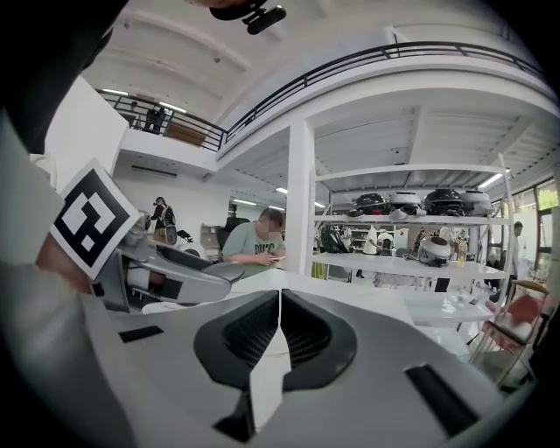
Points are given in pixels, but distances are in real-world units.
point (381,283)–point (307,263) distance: 170 cm
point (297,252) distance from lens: 131 cm
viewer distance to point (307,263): 132 cm
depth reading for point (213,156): 280 cm
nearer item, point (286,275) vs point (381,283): Point (286,275)
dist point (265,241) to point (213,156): 287 cm
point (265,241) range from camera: 116 cm
